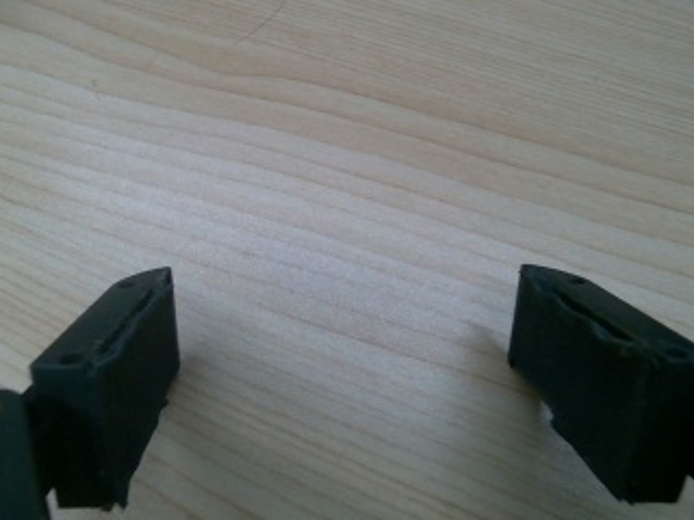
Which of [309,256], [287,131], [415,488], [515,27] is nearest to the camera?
[415,488]

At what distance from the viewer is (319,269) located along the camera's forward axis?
0.115m

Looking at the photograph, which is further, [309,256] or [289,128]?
[289,128]

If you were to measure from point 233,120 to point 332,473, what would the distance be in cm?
10.0

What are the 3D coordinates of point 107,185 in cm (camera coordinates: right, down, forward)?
(-6.6, -2.0, 12.3)

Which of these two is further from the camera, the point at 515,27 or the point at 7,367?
the point at 515,27

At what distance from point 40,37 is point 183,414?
0.142 meters

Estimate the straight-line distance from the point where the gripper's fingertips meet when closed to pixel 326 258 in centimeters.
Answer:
0.9

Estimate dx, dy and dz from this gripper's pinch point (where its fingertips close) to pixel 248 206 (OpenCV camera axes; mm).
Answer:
(-24, -20, 10)

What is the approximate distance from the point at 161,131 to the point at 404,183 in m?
0.072

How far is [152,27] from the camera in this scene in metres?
0.158

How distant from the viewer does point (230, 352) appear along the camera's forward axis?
0.338 ft

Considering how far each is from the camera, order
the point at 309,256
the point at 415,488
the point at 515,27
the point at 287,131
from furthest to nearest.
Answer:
the point at 515,27 > the point at 287,131 > the point at 309,256 > the point at 415,488

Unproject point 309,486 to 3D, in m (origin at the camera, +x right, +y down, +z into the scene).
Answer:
(-0.008, 0.044, 0.091)

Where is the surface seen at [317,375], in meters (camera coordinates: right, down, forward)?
(-0.007, 0.025, 0.102)

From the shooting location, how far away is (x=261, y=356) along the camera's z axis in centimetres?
10.3

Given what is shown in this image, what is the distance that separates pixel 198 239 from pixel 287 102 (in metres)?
0.054

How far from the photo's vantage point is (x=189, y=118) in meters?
0.137

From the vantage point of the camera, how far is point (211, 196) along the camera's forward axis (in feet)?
0.406

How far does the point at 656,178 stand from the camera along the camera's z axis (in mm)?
138

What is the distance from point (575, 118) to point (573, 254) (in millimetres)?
50

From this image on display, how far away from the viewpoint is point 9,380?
0.095 metres

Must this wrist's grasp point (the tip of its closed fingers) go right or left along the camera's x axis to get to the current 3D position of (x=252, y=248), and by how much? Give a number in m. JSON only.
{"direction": "left", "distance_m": 0.022}

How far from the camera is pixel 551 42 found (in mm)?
166

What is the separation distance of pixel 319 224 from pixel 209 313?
3.6 cm

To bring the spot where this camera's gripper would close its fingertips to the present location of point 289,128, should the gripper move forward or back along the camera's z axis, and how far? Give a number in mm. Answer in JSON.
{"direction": "forward", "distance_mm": 25}
